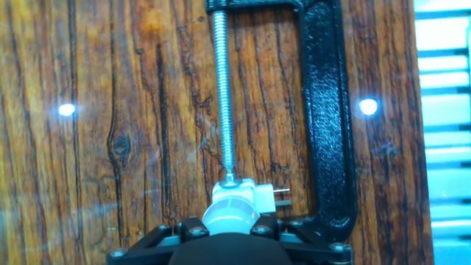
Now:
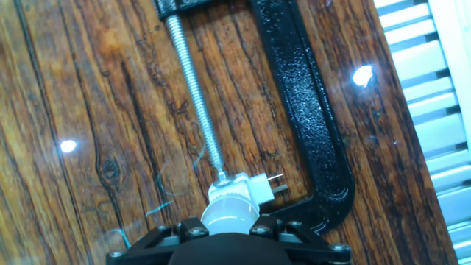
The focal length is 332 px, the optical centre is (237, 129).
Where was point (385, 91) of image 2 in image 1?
[407, 132]
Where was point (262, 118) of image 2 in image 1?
[281, 130]
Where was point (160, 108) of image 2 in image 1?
[184, 97]
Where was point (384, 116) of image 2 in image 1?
[400, 156]
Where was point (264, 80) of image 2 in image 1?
[292, 94]
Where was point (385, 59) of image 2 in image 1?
[415, 101]
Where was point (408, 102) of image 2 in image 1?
[426, 148]
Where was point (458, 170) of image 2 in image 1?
[458, 223]
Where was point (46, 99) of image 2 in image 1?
[74, 62]
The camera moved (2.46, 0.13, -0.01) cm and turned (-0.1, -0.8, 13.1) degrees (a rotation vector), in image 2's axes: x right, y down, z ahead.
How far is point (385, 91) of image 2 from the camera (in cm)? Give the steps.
Match in image 1: (407, 132)
Lens distortion: small
Corrected for the turn = (407, 132) rotated by (0.1, 0.8, -13.1) degrees = (409, 92)
Shift in x = 409 - 385 = 24 px
Pixels from centre = 409 - 237 = 172 px
Depth = (focal length × move right - pixels from centre × move ahead) / shift = (332 × 2.46 - 172 × (-0.01)) / 24 = (816.72 - (-1.72)) / 24 = 818.44 / 24 = 34.1 cm
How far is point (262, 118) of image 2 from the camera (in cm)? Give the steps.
Match in image 1: (281, 130)
Lens distortion: small
Corrected for the turn = (281, 130) rotated by (0.1, 0.8, -13.1) degrees = (285, 119)
Shift in x = 285 - 262 = 23 px
Pixels from centre = 285 - 237 = 48 px
Depth = (focal length × move right - pixels from centre × move ahead) / shift = (332 × 2.46 - 48 × (-0.01)) / 23 = (816.72 - (-0.48)) / 23 = 817.2 / 23 = 35.5 cm
